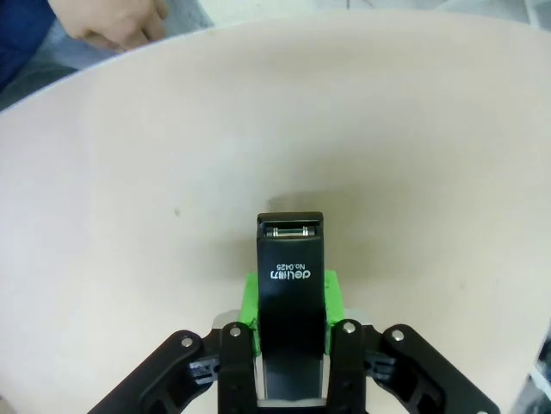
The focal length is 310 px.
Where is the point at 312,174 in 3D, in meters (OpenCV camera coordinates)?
(0.020, -0.021, 0.168)

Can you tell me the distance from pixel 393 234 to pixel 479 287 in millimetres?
91

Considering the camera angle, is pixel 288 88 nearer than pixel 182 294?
Yes

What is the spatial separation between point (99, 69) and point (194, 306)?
0.162m

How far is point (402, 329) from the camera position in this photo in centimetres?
10.1

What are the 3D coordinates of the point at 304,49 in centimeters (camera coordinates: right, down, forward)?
(1.5, -8.6, 14.8)

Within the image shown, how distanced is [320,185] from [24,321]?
287mm

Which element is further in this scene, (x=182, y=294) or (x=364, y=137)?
(x=182, y=294)

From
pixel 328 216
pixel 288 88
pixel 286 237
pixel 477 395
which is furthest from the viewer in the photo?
pixel 328 216

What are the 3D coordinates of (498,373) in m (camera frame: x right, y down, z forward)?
(0.220, 0.159, 0.222)

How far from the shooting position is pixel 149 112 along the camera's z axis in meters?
0.158

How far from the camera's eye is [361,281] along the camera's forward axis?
7.39 inches

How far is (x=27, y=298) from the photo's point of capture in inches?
7.89

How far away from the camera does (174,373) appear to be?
8.6cm

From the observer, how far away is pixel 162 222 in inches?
6.99

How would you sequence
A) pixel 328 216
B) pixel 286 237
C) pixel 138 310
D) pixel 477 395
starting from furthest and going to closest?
pixel 138 310, pixel 328 216, pixel 286 237, pixel 477 395

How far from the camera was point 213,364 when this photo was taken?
0.096 m

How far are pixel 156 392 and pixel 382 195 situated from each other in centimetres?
14.9

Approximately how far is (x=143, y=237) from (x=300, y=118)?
0.118 metres

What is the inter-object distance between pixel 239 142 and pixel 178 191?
0.045 m

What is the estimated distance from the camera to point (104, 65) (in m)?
0.149

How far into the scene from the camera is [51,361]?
8.76 inches

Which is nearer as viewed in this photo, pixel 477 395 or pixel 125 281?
pixel 477 395
